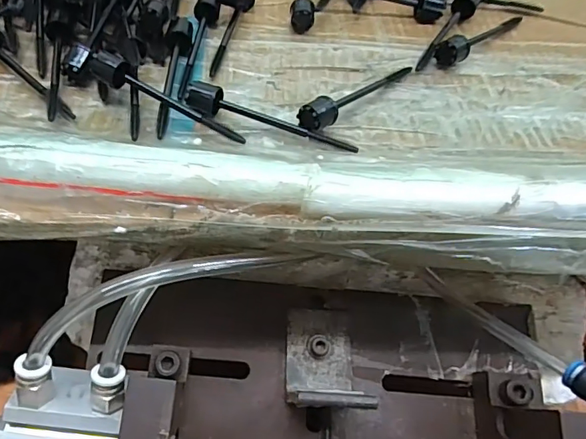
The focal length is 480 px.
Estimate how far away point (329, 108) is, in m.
0.250
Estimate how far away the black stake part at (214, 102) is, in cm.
23.7
